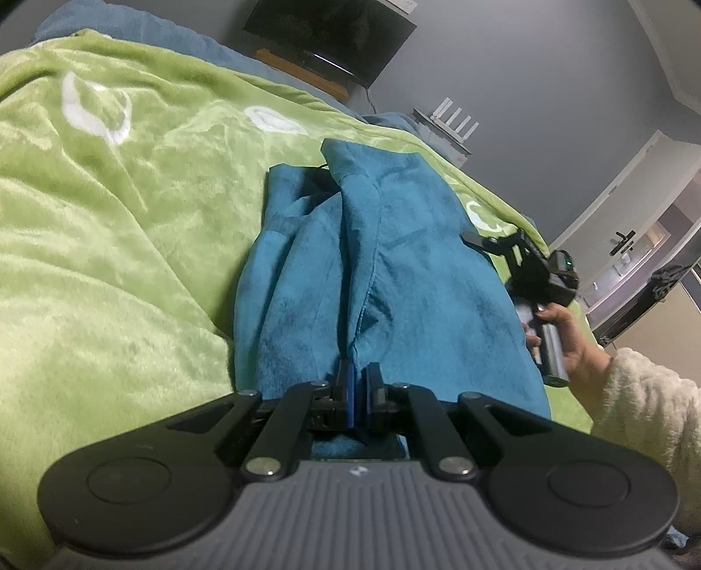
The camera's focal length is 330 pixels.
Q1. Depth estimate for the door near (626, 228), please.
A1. about 1.76 meters

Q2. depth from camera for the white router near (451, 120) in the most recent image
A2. about 1.83 meters

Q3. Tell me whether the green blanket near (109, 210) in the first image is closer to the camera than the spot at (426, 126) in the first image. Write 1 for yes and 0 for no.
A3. 1

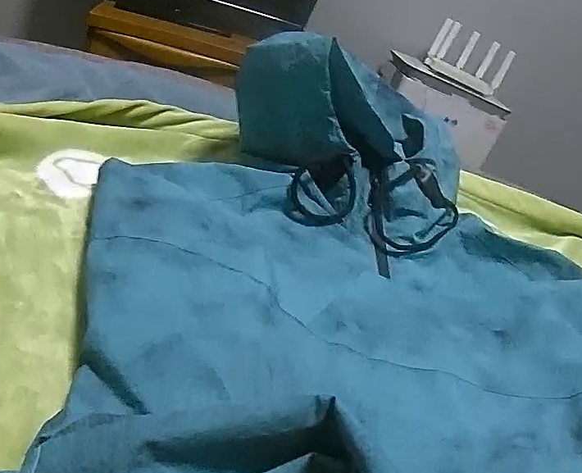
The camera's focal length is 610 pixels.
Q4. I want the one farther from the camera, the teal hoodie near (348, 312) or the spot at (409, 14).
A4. the spot at (409, 14)

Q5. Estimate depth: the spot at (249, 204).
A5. about 0.60 meters

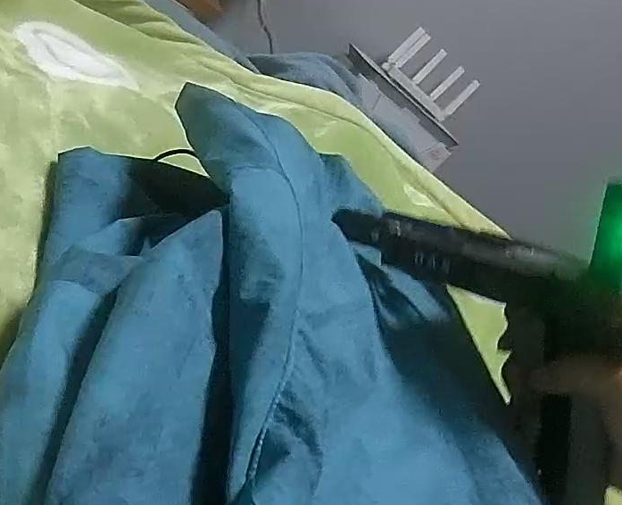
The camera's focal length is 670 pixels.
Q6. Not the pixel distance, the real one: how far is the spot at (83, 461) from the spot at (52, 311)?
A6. about 0.05 meters

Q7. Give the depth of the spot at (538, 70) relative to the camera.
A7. about 2.16 meters

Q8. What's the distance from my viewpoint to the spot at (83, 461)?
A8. about 0.15 meters

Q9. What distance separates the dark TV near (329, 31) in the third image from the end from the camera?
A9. about 1.30 meters

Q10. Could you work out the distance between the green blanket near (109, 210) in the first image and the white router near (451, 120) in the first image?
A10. about 2.12 meters

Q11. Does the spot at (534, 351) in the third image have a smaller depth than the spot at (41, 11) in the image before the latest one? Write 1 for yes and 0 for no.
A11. 1

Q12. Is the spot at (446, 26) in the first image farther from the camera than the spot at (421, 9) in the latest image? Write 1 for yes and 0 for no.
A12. 0

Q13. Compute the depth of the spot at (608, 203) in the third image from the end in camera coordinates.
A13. about 2.15 meters

